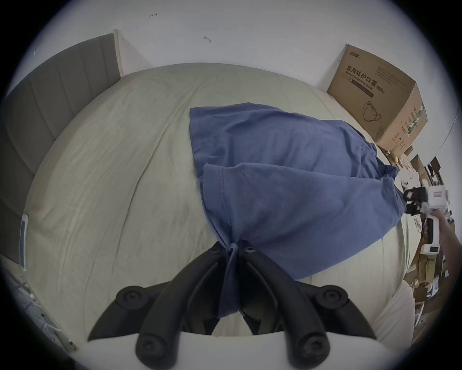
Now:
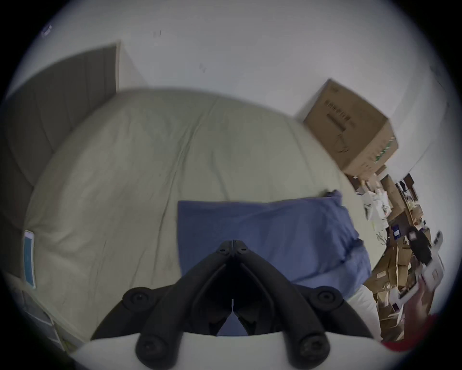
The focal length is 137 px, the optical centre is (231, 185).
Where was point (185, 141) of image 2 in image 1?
[186, 97]
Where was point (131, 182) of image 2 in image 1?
[116, 142]
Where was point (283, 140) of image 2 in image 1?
[308, 100]
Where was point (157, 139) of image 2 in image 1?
[154, 100]
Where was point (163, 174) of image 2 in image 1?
[153, 128]
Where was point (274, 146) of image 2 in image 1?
[298, 102]
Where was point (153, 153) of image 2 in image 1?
[147, 112]
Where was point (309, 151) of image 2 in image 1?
[339, 114]
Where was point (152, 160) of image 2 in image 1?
[144, 118]
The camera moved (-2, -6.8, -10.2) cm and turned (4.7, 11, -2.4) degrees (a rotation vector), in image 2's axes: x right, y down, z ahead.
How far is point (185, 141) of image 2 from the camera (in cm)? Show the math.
In image 1: (186, 97)
Lens distortion: too large to triangulate
Depth ≈ 36.8 cm
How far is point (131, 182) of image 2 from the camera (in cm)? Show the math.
In image 1: (116, 142)
Lens distortion: too large to triangulate
Depth ≈ 25.1 cm
